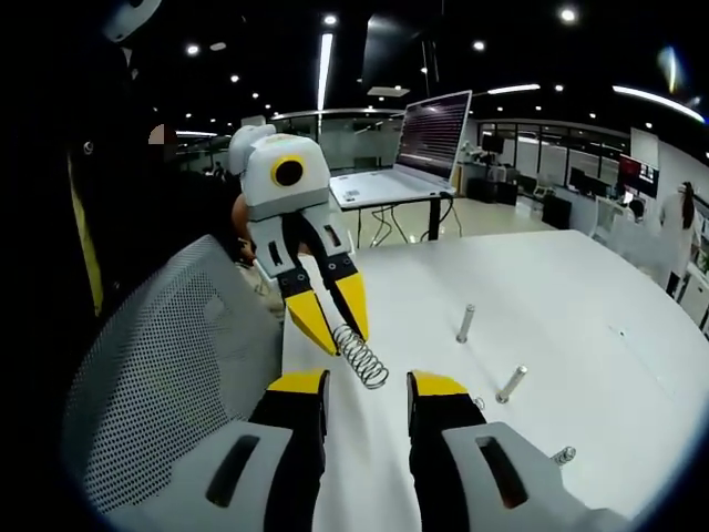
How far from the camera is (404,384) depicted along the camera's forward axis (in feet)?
0.812

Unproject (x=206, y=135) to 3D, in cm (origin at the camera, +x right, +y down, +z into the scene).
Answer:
(-396.0, -338.1, 416.4)

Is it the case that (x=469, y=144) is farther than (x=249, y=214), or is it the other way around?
(x=469, y=144)

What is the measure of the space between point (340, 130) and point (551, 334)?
6.213 meters

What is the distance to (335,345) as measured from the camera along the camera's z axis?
14.7 cm

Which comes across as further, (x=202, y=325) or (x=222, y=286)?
(x=222, y=286)

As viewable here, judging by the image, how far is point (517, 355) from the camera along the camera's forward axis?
26.2 cm

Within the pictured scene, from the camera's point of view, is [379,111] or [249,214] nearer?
[249,214]

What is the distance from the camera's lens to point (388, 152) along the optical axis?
549.3cm

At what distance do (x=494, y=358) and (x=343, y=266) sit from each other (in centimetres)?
24.2

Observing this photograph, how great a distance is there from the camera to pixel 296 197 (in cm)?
18.7

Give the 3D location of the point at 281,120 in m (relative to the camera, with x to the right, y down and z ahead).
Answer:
(-2.143, -3.904, 4.917)

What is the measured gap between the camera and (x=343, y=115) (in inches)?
196.86

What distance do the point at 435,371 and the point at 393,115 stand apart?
6.267 metres

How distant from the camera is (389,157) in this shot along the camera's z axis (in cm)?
555.9

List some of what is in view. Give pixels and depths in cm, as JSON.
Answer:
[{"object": "held spring", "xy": [362, 358], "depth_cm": 13.7}]

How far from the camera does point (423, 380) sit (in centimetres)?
9.5

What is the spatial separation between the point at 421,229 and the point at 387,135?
12.366 ft
